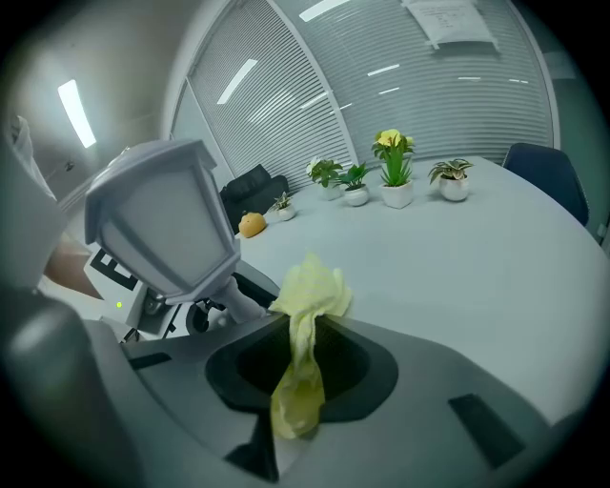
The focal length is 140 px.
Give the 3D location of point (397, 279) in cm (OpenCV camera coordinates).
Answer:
(10.7, 4.2, 14.0)

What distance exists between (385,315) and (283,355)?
0.318 ft

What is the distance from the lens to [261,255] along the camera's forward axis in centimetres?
33.1

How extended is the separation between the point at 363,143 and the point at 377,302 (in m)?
0.777

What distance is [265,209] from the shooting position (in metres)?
0.961

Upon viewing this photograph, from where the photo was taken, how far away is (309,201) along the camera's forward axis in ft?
1.884

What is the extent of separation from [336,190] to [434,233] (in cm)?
32.8

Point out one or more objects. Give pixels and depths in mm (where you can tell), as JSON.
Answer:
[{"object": "pale yellow cloth", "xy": [302, 324], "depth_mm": 98}, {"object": "lamp shade", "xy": [161, 225]}]

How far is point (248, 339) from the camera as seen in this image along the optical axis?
6.2 cm

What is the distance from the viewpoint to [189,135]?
126.7 cm

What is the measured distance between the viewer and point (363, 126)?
56.0cm

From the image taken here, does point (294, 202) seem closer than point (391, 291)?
No

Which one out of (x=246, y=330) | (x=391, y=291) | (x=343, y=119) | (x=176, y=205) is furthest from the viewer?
(x=343, y=119)

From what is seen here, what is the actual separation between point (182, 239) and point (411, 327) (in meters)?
0.167

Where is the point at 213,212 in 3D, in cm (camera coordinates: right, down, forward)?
(-4.0, -1.4, 5.9)

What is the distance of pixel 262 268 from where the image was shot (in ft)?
0.923

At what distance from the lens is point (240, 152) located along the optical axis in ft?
3.480

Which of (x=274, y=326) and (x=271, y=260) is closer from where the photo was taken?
(x=274, y=326)
